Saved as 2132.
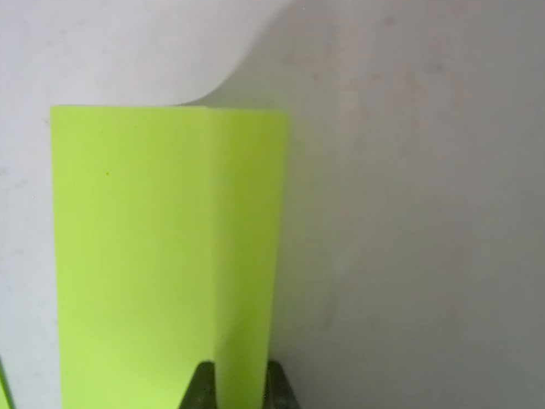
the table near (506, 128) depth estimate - 0.076 m
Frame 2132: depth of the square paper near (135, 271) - 0.104 m
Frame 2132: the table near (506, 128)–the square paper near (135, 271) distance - 0.094 m
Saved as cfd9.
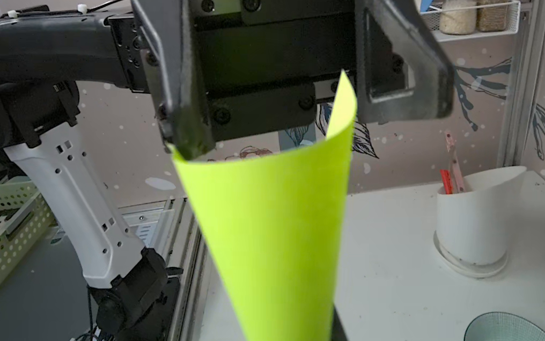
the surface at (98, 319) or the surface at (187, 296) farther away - the surface at (187, 296)
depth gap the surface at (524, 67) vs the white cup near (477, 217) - 0.172 m
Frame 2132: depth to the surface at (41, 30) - 0.102 m
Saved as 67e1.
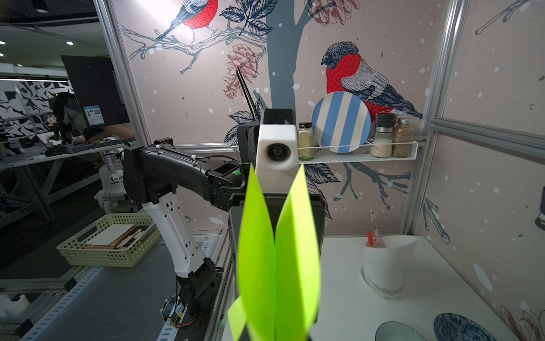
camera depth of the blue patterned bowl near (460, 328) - 0.438 m
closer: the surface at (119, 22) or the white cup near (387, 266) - the white cup near (387, 266)
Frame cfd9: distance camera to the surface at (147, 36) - 0.119 m
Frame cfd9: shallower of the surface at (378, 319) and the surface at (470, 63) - the surface at (378, 319)
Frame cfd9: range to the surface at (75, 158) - 0.445 m
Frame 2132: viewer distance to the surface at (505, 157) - 0.077 m
